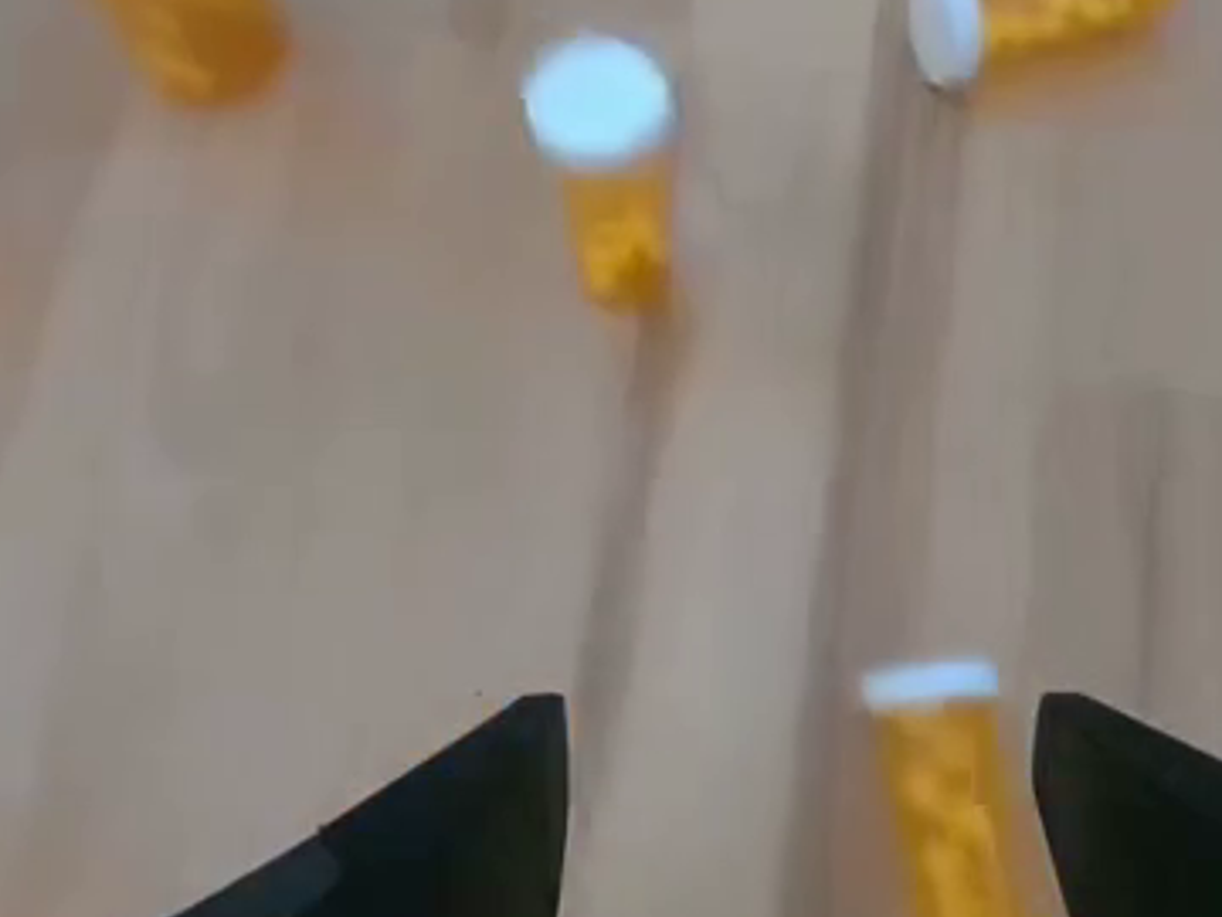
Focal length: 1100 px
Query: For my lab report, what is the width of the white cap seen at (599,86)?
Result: 2.7 cm
